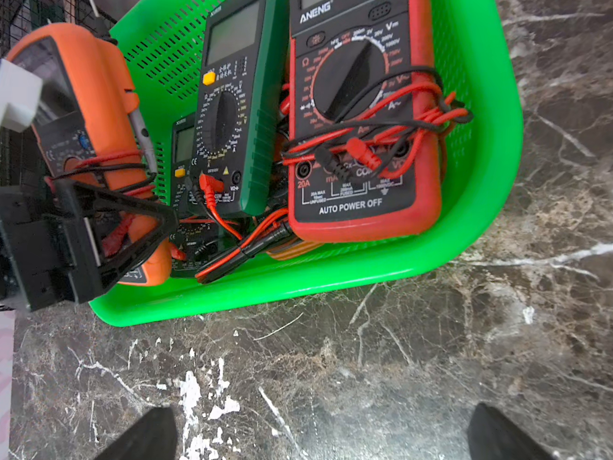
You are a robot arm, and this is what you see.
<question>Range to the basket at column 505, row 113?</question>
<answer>Roughly 14.4 centimetres.</answer>
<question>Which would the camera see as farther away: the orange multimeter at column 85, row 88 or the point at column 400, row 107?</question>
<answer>The orange multimeter at column 85, row 88, I'd say.</answer>
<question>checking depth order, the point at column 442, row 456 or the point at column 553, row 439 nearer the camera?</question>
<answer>The point at column 553, row 439 is nearer.</answer>
